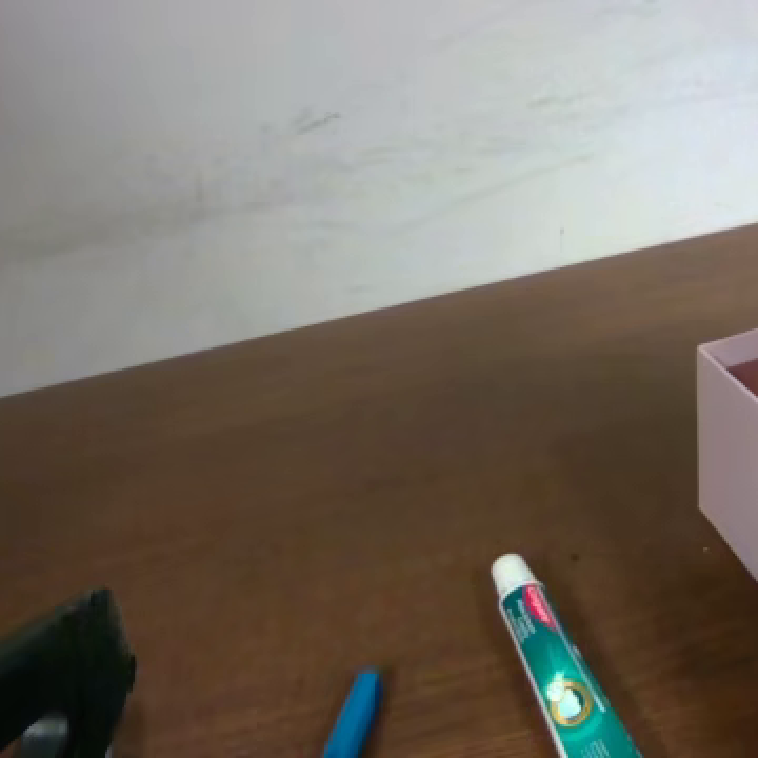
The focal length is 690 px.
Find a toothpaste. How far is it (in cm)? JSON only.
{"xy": [540, 641], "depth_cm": 26.4}
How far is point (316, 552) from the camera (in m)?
0.360
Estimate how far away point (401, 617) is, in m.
0.312
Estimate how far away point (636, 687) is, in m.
0.262
